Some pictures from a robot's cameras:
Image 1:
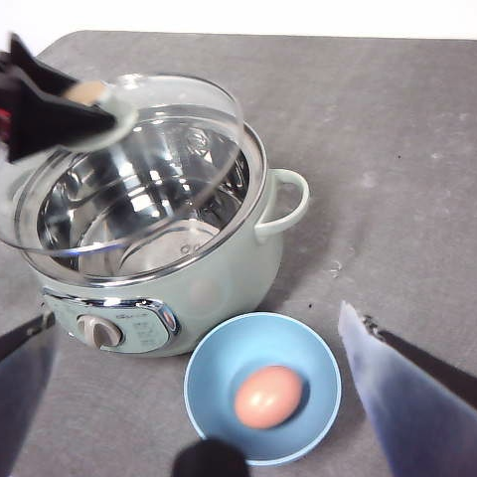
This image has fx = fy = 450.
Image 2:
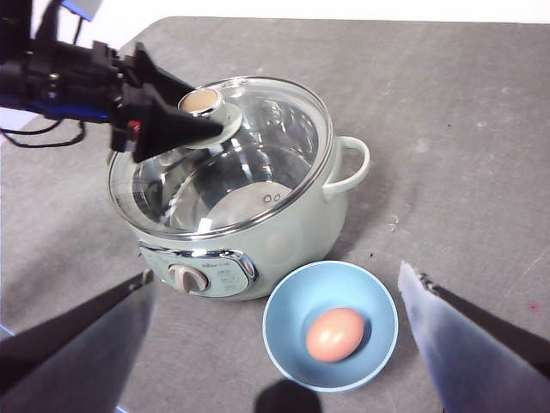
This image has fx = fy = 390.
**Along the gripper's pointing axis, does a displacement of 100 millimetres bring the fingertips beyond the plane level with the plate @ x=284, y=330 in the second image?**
no

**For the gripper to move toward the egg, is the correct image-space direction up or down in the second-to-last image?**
down

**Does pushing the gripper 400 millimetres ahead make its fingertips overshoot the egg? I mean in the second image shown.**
yes

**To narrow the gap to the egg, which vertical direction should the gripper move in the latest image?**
down

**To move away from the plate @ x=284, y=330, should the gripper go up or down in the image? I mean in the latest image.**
up

